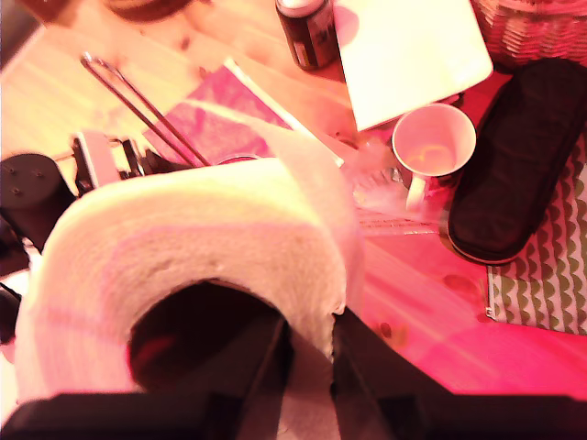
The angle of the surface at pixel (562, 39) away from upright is 4 degrees.
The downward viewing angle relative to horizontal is 68 degrees.
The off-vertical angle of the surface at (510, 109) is 60 degrees.
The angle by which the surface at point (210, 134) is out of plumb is 90 degrees.
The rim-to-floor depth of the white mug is 7.2 centimetres.
